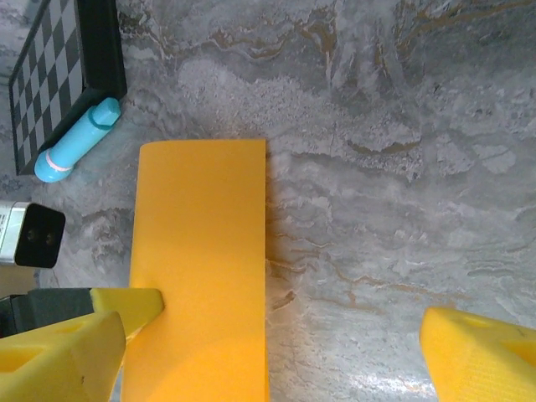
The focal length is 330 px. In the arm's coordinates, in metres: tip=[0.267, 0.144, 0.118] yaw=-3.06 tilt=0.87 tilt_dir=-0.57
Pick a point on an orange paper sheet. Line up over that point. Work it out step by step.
Orange paper sheet: at (198, 244)
Going straight down, the gripper lands at: (409, 273)
Gap right in the picture ≈ -0.117 m
Gap up in the picture ≈ 0.013 m
Picture right, in the arm's axes = (cos(yaw), sin(yaw)) = (cos(-3.06), sin(-3.06)) = (-0.997, -0.082)
Picture up, in the arm's axes = (-sin(yaw), cos(yaw)) = (0.082, -0.997)
Move = gap right * picture right + gap up * picture up = -0.117 * (-0.997, -0.082) + 0.013 * (0.082, -0.997) = (0.118, -0.003) m
Target = tip + move = (0.267, 0.144) + (0.118, -0.003) = (0.385, 0.141) m
Length of the move = sqrt(0.118^2 + (-0.003)^2) = 0.118 m
Lined up already (within 0.02 m)? 0.118 >= 0.02, so no
